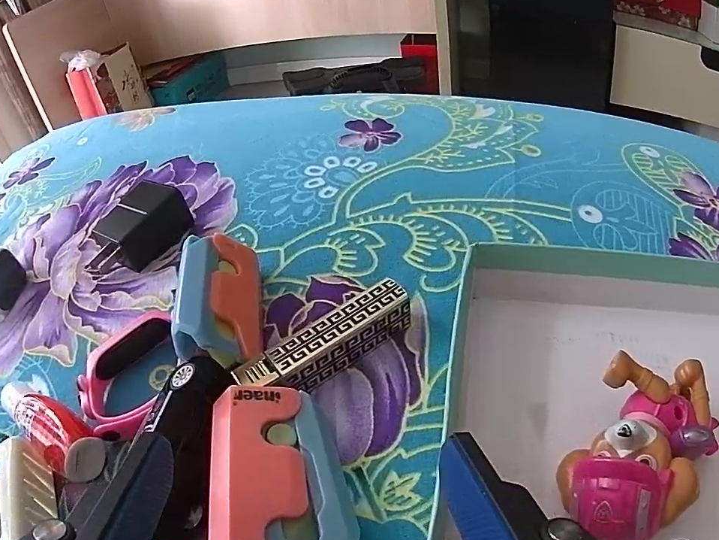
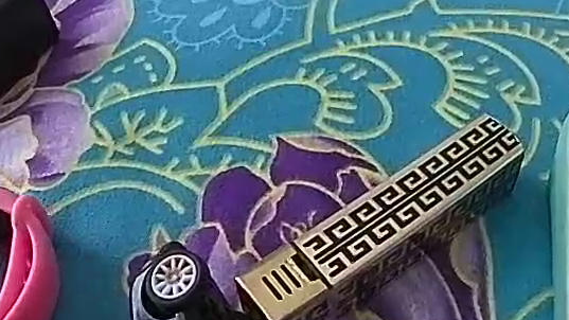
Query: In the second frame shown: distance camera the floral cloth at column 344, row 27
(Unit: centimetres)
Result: 20 centimetres
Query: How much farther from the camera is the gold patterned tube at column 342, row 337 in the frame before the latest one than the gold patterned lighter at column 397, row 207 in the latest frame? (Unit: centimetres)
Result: 3 centimetres
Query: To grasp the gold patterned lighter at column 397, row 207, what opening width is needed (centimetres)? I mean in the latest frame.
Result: 2 centimetres
